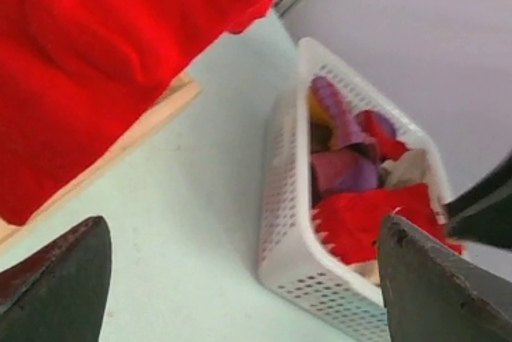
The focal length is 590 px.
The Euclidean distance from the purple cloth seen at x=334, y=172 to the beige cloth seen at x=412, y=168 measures 0.106 m.
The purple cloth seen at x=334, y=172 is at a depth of 0.591 m.
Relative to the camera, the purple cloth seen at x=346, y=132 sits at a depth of 0.582 m.
